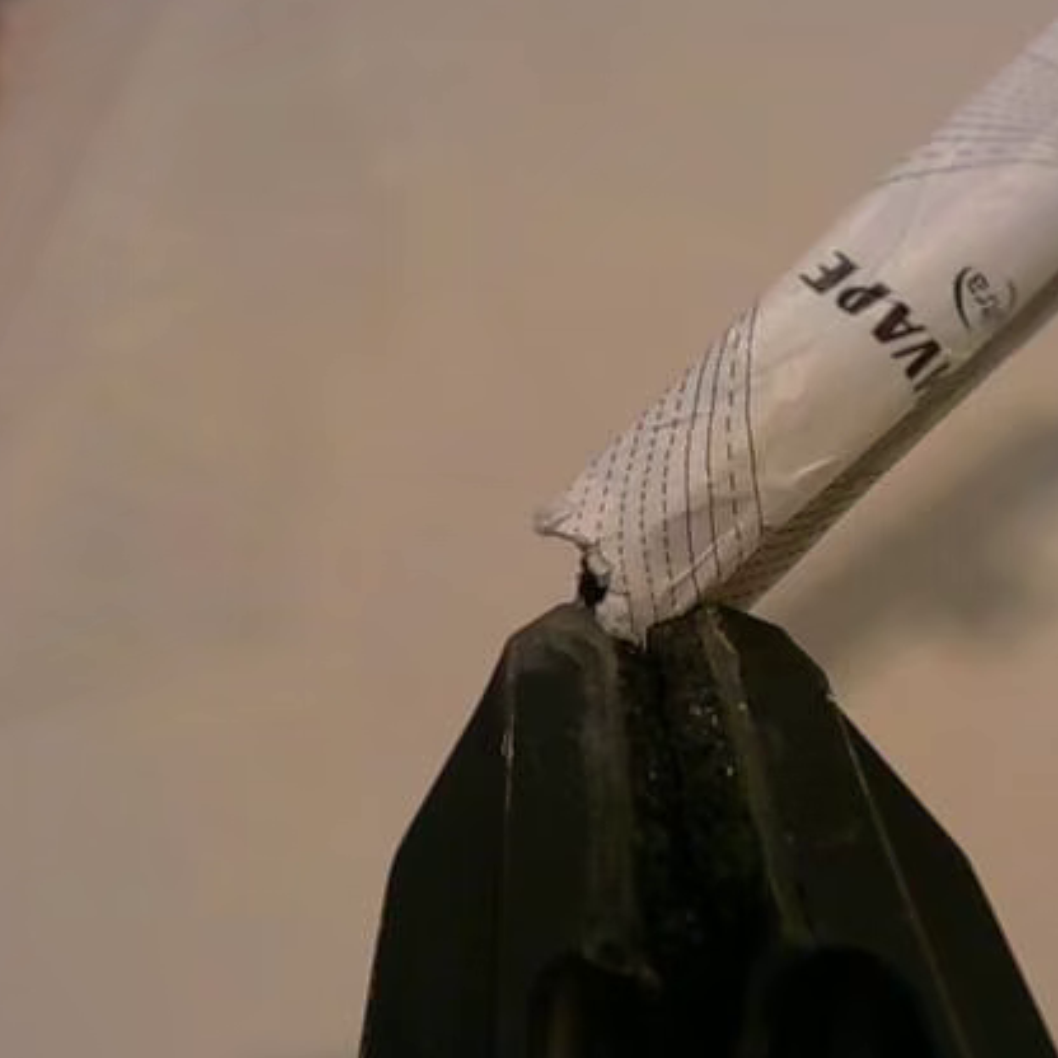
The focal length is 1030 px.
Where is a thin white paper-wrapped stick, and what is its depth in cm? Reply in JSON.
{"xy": [932, 275], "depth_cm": 9.0}
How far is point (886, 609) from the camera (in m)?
0.178
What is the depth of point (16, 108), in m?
0.389
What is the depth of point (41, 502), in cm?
23.9
